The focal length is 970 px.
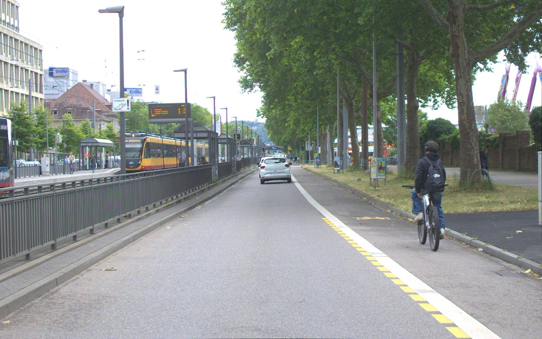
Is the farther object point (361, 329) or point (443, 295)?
point (443, 295)

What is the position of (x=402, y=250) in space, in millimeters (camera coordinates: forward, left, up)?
(16707, -2309, -1447)

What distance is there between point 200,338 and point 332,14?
30.8 m

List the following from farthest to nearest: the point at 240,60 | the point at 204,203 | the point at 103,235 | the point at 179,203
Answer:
the point at 240,60 → the point at 204,203 → the point at 179,203 → the point at 103,235

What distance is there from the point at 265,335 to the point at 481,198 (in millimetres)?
22931

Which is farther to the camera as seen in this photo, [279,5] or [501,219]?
[279,5]

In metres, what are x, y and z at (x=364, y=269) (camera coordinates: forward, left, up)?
(13.81, -1.37, -1.46)

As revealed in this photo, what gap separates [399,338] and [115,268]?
598cm

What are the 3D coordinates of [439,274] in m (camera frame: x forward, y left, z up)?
(13.36, -2.35, -1.49)

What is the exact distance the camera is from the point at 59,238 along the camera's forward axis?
13691 mm

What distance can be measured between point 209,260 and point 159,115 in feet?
79.8

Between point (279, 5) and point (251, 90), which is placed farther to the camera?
point (251, 90)

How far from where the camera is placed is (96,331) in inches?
337

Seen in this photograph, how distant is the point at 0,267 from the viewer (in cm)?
1089

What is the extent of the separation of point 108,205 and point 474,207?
40.2 ft

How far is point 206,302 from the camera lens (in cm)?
1031

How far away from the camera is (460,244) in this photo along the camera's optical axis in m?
18.0

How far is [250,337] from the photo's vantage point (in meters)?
8.38

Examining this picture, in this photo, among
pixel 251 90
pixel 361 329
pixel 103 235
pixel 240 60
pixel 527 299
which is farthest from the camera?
pixel 240 60

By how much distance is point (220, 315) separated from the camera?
31.3 feet

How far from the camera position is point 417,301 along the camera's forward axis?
10.6 metres

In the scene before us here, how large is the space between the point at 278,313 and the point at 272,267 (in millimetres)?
4221

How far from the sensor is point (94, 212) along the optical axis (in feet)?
53.2
